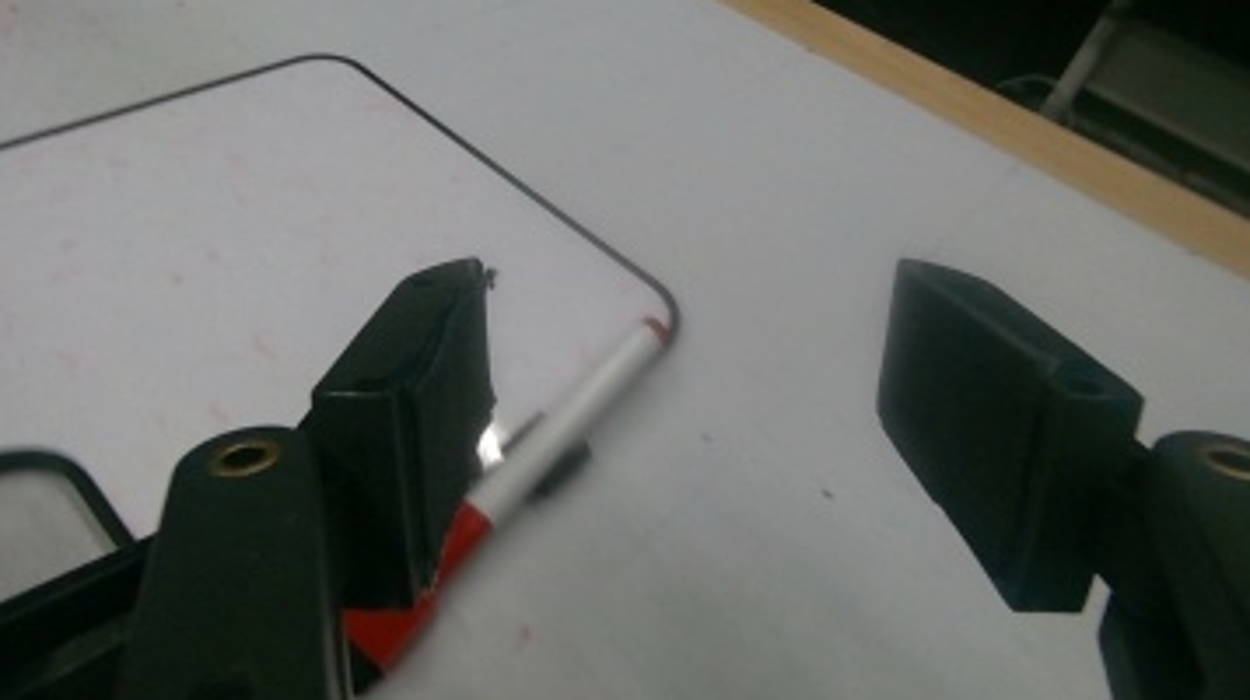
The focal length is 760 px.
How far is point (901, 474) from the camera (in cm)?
21.9
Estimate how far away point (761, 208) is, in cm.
29.8
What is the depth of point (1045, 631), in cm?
19.2
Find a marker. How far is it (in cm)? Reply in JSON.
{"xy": [383, 631], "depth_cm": 16.1}
